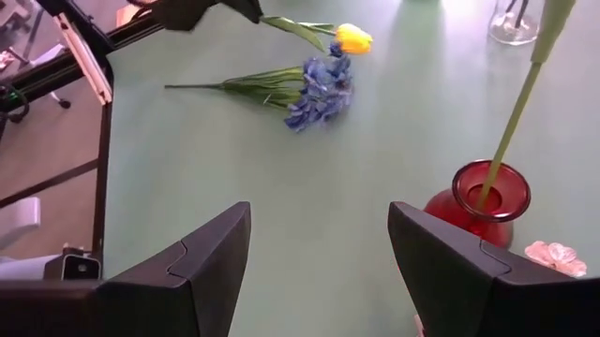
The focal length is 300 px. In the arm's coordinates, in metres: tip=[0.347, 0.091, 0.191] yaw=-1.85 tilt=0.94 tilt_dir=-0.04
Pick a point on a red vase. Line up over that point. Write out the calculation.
Red vase: pixel (486, 228)
Going straight down, the gripper lands at: (379, 297)
Gap right in the image ~ 0.081 m
Gap up in the image ~ 0.029 m
Image right, in the arm's axes = (cos(yaw), sin(yaw)) = (cos(-1.85), sin(-1.85)) = (-0.276, -0.961)
Image up, in the arm's axes = (-sin(yaw), cos(yaw)) = (0.961, -0.276)
Move = gap right * image right + gap up * image up = 0.081 * (-0.276, -0.961) + 0.029 * (0.961, -0.276) = (0.006, -0.086) m
Target = tip + move = (0.347, 0.091) + (0.006, -0.086) = (0.353, 0.005) m
Length of the move = sqrt(0.006**2 + (-0.086)**2) = 0.086 m
Lined up to begin with (within 0.02 m)? 0.086 >= 0.02, so no
